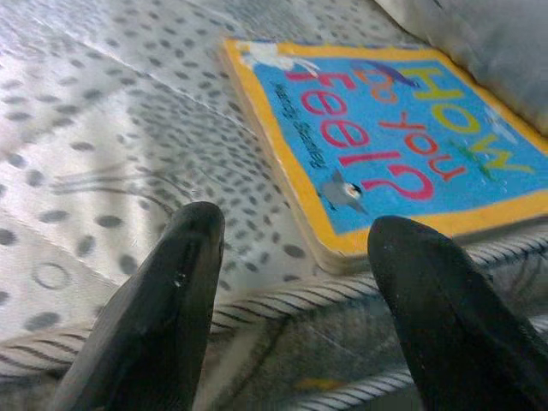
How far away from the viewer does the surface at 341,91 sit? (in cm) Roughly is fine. roughly 20 cm
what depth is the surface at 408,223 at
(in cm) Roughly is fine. roughly 9 cm
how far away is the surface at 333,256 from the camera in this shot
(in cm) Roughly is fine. roughly 13 cm
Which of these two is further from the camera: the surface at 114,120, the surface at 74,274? the surface at 114,120
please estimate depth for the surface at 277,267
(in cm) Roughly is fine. roughly 13 cm
